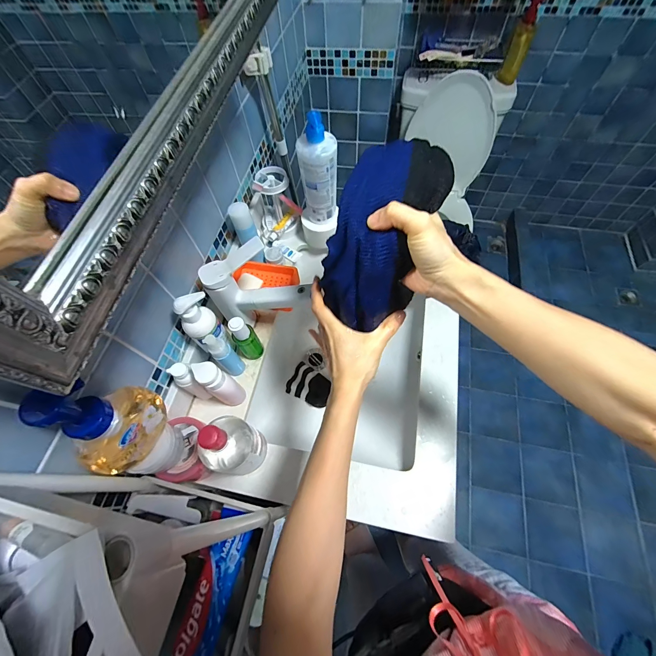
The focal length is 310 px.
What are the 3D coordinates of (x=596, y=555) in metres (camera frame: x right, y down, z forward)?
(0.951, 0.804, 1.089)

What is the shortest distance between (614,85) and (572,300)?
87.1cm

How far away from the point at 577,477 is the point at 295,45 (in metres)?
1.756

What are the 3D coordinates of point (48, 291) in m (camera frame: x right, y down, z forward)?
(-0.147, -0.019, 0.162)

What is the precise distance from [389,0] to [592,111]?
3.464 ft

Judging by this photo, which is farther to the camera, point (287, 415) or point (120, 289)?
point (287, 415)

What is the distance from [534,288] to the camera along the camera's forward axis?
153.4 centimetres

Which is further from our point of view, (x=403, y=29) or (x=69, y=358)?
(x=403, y=29)

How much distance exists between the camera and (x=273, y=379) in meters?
0.697

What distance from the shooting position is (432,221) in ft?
0.952

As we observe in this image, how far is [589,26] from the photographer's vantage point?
104.4cm

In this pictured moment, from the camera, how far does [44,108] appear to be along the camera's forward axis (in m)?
1.519

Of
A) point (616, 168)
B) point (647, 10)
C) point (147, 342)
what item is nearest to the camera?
point (147, 342)

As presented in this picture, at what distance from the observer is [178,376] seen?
472mm

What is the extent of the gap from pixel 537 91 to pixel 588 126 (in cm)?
29.6

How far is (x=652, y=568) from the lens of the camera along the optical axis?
1.053 m

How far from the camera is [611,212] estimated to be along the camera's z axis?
1626 millimetres

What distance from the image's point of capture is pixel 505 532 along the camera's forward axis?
111.8cm

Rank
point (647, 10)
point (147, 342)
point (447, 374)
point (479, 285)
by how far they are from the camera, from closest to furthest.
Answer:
point (479, 285), point (147, 342), point (447, 374), point (647, 10)

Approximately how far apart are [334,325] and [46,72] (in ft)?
7.013

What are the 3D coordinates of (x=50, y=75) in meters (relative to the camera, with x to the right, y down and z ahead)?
(-1.349, -1.225, 1.495)

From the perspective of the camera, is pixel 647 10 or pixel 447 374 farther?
pixel 647 10

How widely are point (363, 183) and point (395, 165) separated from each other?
3.3cm
